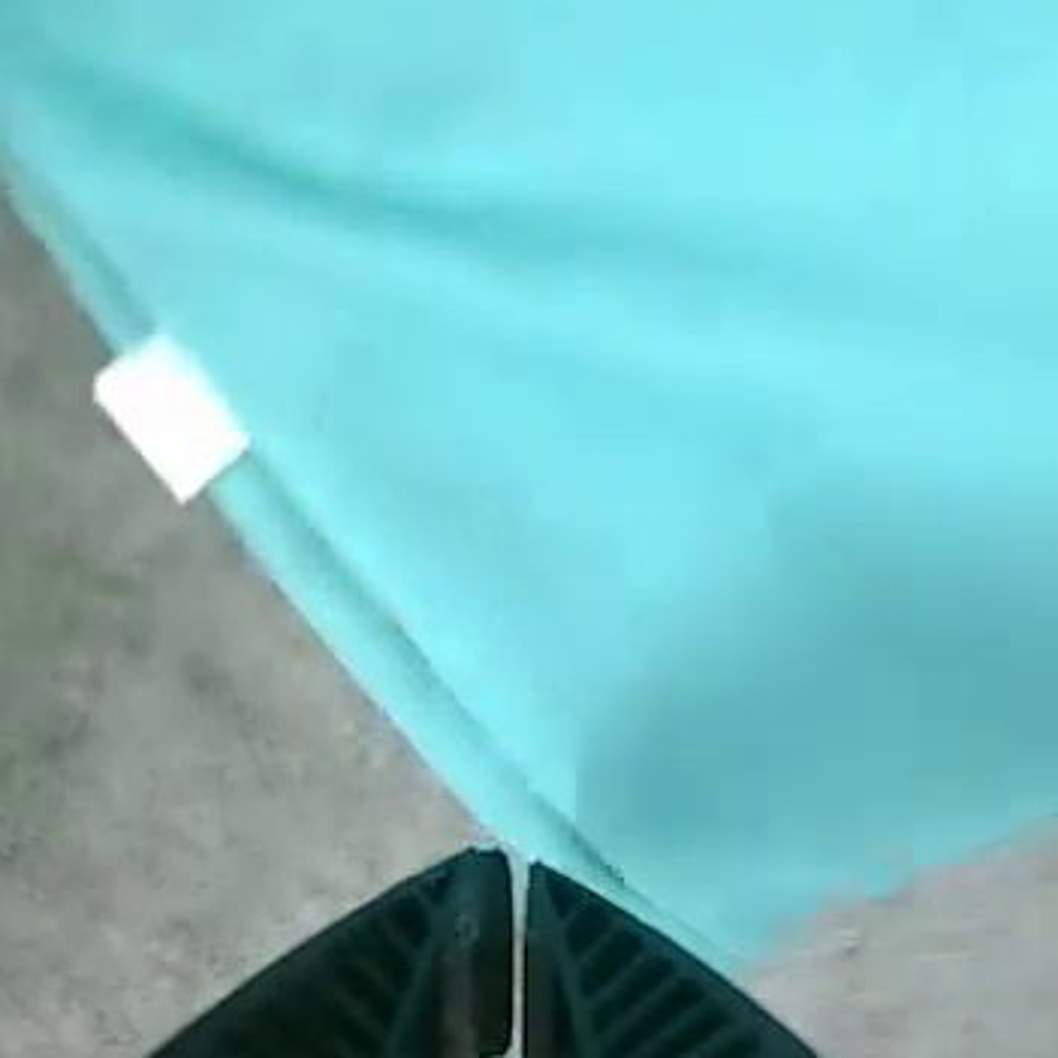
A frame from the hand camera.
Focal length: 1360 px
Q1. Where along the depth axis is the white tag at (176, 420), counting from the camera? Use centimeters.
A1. around 16 cm

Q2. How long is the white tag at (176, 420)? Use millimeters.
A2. around 17 mm

